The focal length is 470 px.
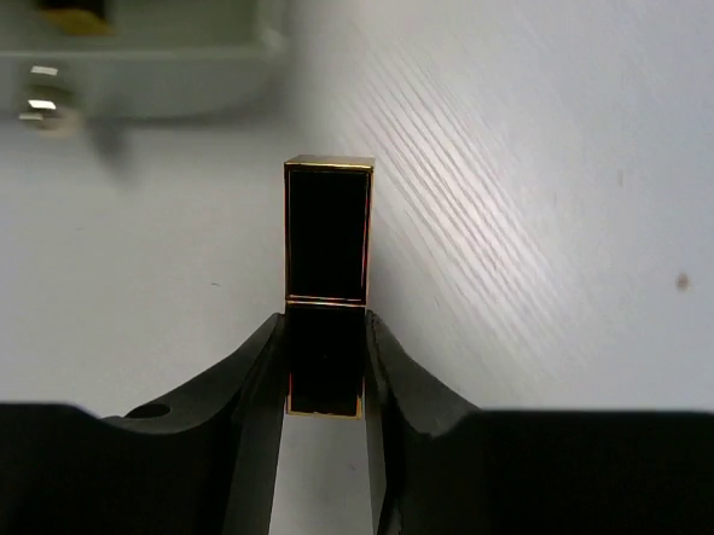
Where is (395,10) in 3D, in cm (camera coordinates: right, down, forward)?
(1.9, -12.6, 23.3)

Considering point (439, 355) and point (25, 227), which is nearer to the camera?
point (439, 355)

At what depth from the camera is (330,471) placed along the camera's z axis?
0.787 ft

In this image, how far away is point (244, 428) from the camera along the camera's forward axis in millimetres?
78

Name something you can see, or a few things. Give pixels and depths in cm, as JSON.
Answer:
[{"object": "gold-and-black lipstick", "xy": [328, 232], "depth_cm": 12.2}]

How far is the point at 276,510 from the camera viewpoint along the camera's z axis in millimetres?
245

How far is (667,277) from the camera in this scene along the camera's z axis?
0.217 metres

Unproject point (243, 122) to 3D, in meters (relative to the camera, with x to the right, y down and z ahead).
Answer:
(-0.059, -0.075, 0.244)

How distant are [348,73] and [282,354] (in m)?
0.166

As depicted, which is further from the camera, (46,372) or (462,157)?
(46,372)

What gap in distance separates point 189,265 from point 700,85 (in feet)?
0.848

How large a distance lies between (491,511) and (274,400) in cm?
8.5

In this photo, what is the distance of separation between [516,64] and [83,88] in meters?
0.192

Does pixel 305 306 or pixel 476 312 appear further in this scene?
pixel 476 312

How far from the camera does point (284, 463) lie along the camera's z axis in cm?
24.3

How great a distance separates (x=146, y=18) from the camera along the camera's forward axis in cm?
24.9

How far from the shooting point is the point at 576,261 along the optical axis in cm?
22.2

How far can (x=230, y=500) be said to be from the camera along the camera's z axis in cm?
6.9
